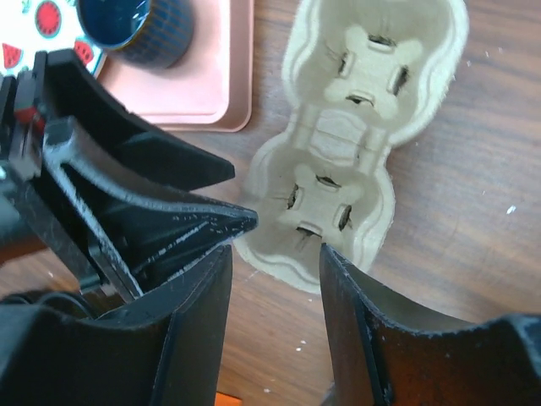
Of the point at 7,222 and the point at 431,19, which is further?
the point at 431,19

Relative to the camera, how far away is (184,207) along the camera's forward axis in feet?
0.549

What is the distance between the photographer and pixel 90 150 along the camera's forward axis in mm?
125

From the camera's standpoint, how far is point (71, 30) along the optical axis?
1.115ft

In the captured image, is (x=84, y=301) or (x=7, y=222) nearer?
(x=7, y=222)

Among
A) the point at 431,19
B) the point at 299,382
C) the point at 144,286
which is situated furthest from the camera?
the point at 299,382

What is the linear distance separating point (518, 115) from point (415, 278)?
148 millimetres

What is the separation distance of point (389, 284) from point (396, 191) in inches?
3.24

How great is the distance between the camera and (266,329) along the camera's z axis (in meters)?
0.340

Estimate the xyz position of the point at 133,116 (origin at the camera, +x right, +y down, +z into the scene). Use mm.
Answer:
(-84, -54, 195)

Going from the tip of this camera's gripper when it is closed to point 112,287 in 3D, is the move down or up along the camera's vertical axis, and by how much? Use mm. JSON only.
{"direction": "down", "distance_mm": 23}

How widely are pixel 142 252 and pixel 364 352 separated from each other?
0.451ft

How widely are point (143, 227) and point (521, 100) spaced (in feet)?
0.897

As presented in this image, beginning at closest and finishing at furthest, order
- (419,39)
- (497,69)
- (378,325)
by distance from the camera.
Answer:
1. (378,325)
2. (419,39)
3. (497,69)

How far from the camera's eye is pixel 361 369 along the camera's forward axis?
74mm

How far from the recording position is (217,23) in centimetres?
29.5

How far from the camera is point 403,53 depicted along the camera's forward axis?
0.771 ft

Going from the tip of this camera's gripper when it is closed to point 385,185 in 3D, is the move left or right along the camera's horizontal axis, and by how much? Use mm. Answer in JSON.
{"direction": "right", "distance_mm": 71}

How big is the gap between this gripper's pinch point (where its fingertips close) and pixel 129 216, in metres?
0.070

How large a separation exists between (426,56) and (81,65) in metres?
0.199

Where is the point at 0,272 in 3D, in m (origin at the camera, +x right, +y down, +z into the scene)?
(-0.401, 0.094, 0.476)

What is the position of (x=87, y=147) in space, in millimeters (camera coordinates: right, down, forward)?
(-71, -23, 124)

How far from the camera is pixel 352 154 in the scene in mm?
217

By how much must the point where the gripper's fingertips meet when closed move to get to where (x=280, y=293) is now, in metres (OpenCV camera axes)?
(0.004, 0.067, 0.180)

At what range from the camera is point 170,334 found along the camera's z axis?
64 mm

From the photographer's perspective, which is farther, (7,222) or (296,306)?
(296,306)

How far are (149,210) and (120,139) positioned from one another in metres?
0.059
